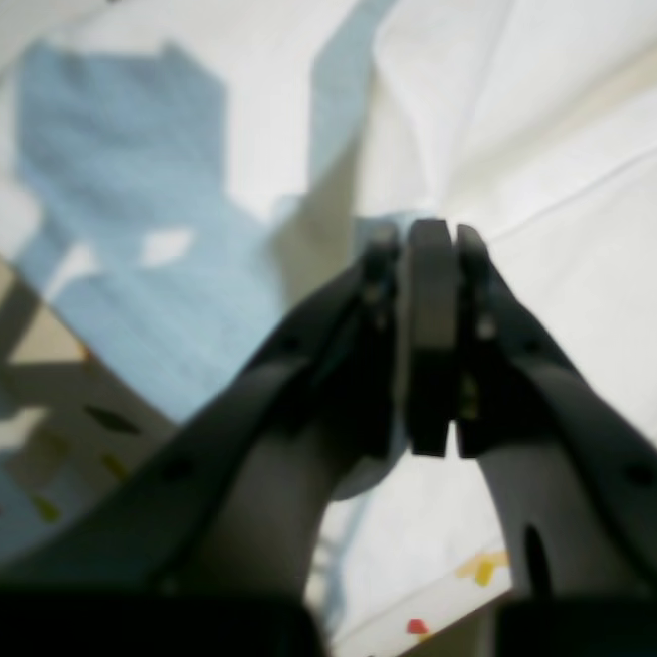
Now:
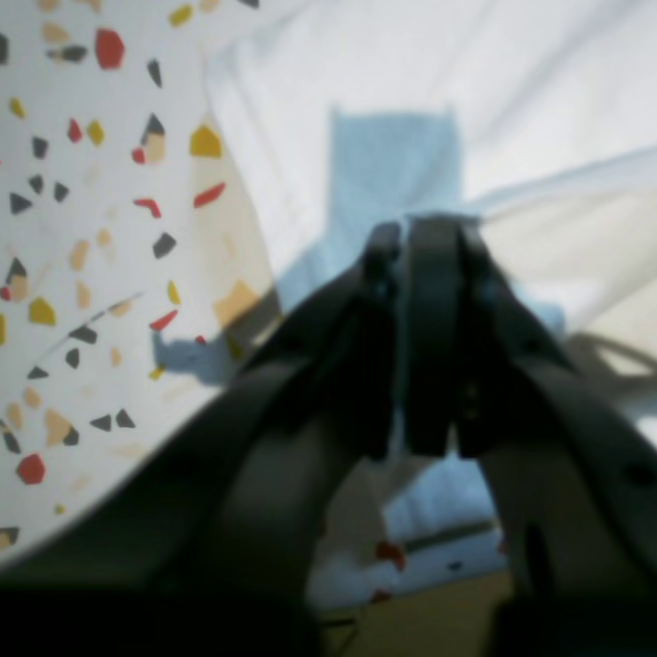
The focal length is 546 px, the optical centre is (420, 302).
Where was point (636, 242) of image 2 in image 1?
hidden
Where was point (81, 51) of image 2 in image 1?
out of view
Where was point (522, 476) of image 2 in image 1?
on the gripper
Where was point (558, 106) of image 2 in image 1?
[392, 181]
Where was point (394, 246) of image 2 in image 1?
on the gripper
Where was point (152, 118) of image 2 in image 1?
out of view
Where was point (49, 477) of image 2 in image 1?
out of view
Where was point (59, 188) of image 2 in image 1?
out of view
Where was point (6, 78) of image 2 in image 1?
out of view
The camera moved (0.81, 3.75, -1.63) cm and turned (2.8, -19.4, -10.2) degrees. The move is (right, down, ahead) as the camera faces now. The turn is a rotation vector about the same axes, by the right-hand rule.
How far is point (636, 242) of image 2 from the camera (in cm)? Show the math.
Match in image 1: hidden, so can't triangulate
Estimated depth ~ 17.0 cm
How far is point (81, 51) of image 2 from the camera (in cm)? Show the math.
Match in image 1: out of view, so can't triangulate
Estimated depth ~ 20.2 cm
